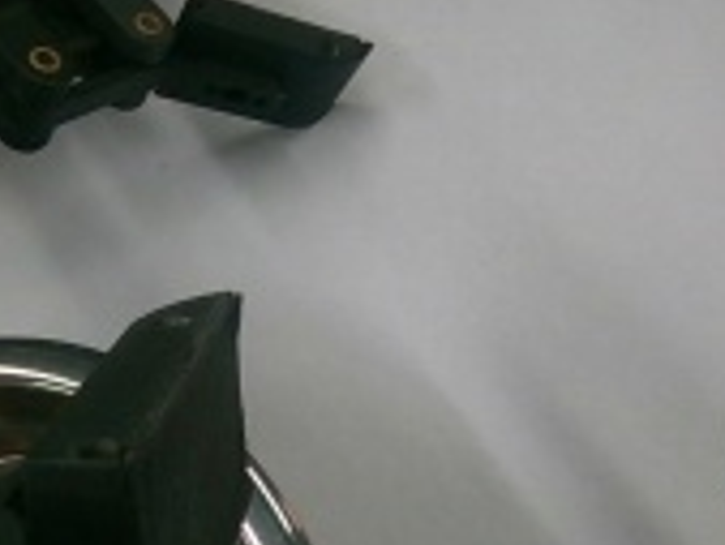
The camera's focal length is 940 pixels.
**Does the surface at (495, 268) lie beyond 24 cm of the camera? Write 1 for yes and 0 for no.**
0

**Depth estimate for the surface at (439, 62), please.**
20.7 cm

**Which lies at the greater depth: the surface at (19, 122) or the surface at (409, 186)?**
The surface at (409, 186)

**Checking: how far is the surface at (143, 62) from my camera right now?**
17.5 cm

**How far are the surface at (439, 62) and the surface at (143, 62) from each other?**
6.6 cm

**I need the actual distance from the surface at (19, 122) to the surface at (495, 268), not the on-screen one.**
9.0 cm

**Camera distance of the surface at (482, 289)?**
18.0 cm

